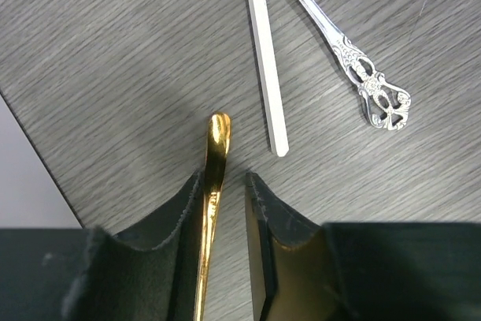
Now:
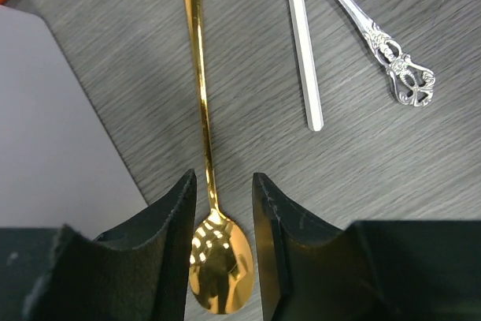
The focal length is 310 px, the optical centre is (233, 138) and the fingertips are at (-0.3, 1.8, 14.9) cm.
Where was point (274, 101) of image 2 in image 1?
[233, 121]
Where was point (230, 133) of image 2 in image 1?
[183, 157]
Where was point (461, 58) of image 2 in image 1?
[439, 78]
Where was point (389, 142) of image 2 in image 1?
[360, 168]
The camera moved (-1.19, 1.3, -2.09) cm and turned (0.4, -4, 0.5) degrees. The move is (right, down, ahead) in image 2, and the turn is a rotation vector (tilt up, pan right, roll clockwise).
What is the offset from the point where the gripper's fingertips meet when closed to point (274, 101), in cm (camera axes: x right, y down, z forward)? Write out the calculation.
In image 1: (233, 121)
Lens distortion: small
Corrected for the turn = (233, 121) rotated by (-0.4, 4, -0.5) degrees = (255, 123)
Shift in y = 123 - 101 = 22 px
Pixels from centre = 123 - 138 = -15 px
Depth = (focal length · move down - pixels from centre · move ahead) / shift = (310 · 1.3 - (-15) · (-2.09)) / 22 = (403 - 31.35) / 22 = 371.65 / 22 = 16.9 cm
Right of the camera = (x - centre x) · depth / focal length = (274 - 233) · 16.9 / 310 = 2.2 cm
Down from the camera = (y - centre y) · depth / focal length = (101 - 138) · 16.9 / 310 = -2.0 cm
Offset = (right, down, depth) - fingertips = (2.2, -2.0, 16.9) - (-0.3, 1.8, 14.9) = (2.5, -3.8, 2.0) cm
Between the fingers? no
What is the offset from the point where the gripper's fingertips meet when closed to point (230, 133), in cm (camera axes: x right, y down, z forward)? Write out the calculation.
In image 1: (183, 157)
Lens distortion: small
Corrected for the turn = (183, 157) rotated by (-0.4, 4, -0.5) degrees = (205, 159)
Shift in y = 159 - 133 = 26 px
Pixels from centre = 159 - 138 = 21 px
Depth = (focal length · move down - pixels from centre · move ahead) / shift = (310 · 1.3 - 21 · (-2.09)) / 26 = (403 - (-43.89)) / 26 = 446.89 / 26 = 17.2 cm
Right of the camera = (x - centre x) · depth / focal length = (230 - 233) · 17.2 / 310 = -0.2 cm
Down from the camera = (y - centre y) · depth / focal length = (133 - 138) · 17.2 / 310 = -0.3 cm
Offset = (right, down, depth) - fingertips = (-0.2, -0.3, 17.2) - (-0.3, 1.8, 14.9) = (0.1, -2.1, 2.3) cm
Between the fingers? no
